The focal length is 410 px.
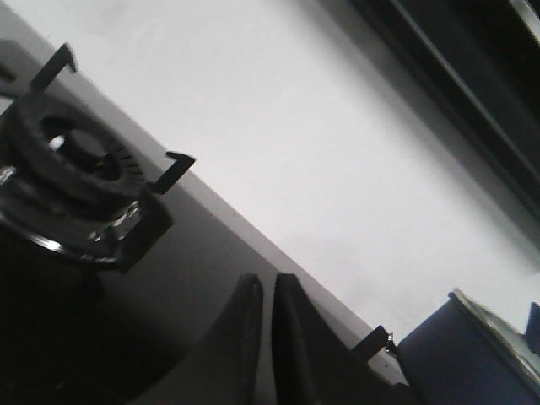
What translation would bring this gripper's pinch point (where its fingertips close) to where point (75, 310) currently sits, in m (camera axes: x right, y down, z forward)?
(-0.106, 0.035, 0.113)

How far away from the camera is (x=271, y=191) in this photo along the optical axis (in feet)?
1.989

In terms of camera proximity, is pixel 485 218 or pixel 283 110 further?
pixel 485 218

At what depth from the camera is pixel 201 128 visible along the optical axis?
1.863 feet

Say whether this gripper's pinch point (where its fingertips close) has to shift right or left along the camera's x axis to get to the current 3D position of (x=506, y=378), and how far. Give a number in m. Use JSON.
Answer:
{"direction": "right", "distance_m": 0.189}

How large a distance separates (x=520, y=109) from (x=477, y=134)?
0.074 m

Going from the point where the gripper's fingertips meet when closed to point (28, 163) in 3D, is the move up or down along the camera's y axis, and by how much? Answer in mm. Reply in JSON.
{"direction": "up", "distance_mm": 47}

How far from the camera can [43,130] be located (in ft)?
0.940

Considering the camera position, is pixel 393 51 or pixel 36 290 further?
pixel 393 51

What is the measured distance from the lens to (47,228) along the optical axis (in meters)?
0.241

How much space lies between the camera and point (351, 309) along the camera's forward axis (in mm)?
680

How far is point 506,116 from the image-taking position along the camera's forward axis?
0.559 meters

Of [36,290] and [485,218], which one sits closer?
[36,290]

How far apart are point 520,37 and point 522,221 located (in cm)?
28.6

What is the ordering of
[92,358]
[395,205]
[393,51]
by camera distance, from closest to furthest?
[92,358] < [393,51] < [395,205]

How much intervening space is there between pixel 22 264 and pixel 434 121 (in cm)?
53.9

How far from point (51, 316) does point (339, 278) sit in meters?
0.507

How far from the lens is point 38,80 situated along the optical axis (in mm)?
349

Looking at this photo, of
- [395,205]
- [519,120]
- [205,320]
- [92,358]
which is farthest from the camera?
[395,205]

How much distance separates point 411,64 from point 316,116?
136 mm

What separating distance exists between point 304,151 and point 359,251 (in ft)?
0.615

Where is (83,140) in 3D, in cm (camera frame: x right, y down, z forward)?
(-13.6, -3.3, 30.4)

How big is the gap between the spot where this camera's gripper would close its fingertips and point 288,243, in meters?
0.523

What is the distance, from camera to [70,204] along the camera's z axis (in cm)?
26.9

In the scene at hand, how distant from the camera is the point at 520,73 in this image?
0.545 meters

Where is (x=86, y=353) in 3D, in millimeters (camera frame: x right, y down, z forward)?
(-94, 86, 215)

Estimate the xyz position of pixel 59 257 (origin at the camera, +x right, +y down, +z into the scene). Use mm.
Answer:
(-123, 42, 245)
